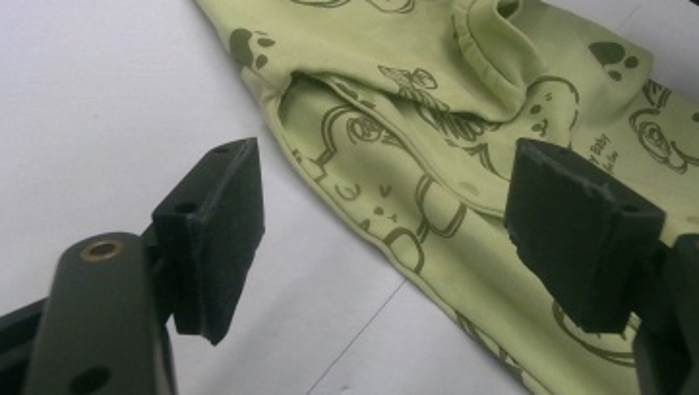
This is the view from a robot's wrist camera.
- Pixel 432,43 or pixel 663,328, which one's closer?
= pixel 663,328
- Pixel 318,124 or pixel 111,260, which one's closer?
= pixel 111,260
- Pixel 486,144 or pixel 372,324, which one's closer?
= pixel 372,324
